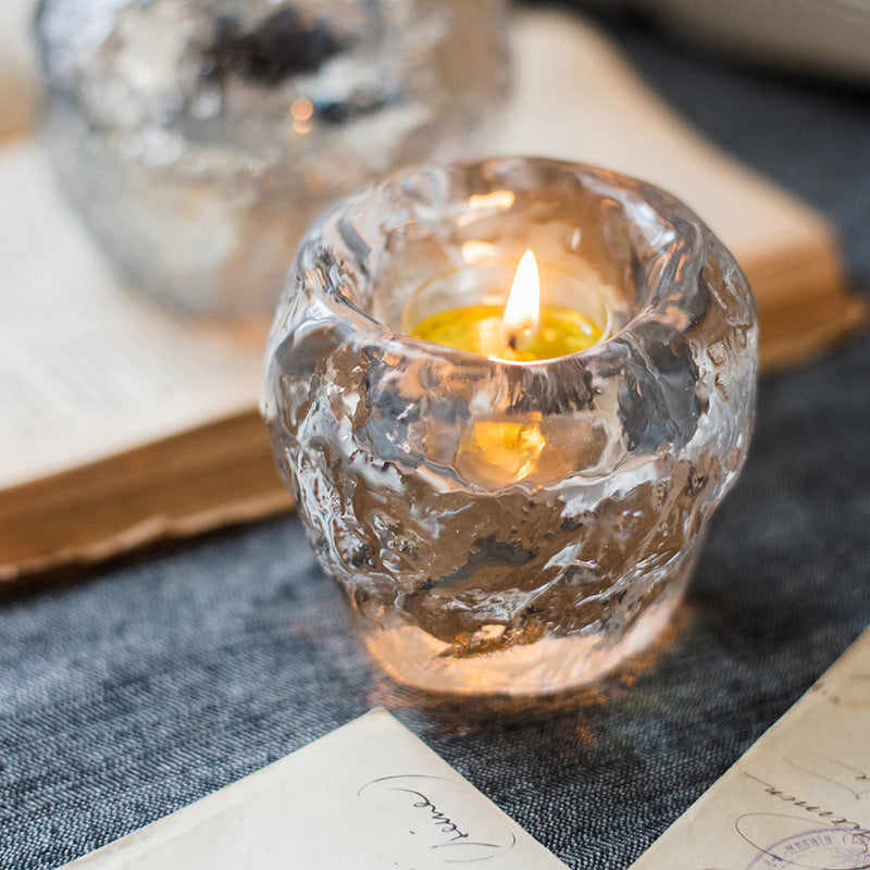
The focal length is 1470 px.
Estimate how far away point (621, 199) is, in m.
0.283
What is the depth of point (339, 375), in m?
0.251
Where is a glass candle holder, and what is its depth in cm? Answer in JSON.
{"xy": [498, 442], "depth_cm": 24.4}
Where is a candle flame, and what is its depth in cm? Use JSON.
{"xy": [522, 305], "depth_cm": 27.3}
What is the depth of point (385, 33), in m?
0.354
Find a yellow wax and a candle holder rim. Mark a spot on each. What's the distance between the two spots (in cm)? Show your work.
Yellow wax: at (488, 332), depth ~ 29.3 cm
Candle holder rim: at (465, 357), depth ~ 24.3 cm
Difference across the image ~ 0.9 cm
Depth difference = 29.3 - 24.3 = 5.0 cm
Distance = sqrt(difference across the image**2 + depth difference**2) = sqrt(0.9**2 + 5.0**2) = 5.1 cm
